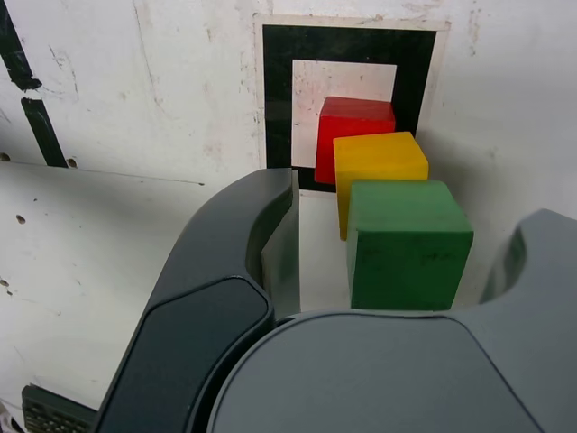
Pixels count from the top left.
Need depth of pixel column 361, row 36 from the camera.
Around 19.6 centimeters.

What is the distance between the camera and pixel column 128, row 225?
Around 30.8 centimeters.

Note to self: check how much farther pixel column 152, row 220 is from the camera than pixel column 362, row 19.
Around 10.9 centimeters.

What is the depth value of pixel column 520, row 64?
Around 18.8 centimeters.

How far is pixel column 484, row 96 from me, looking through this camera?
Around 20.0 centimeters.

Could you estimate how far pixel column 439, row 124 is from the camera?
Around 21.3 centimeters.

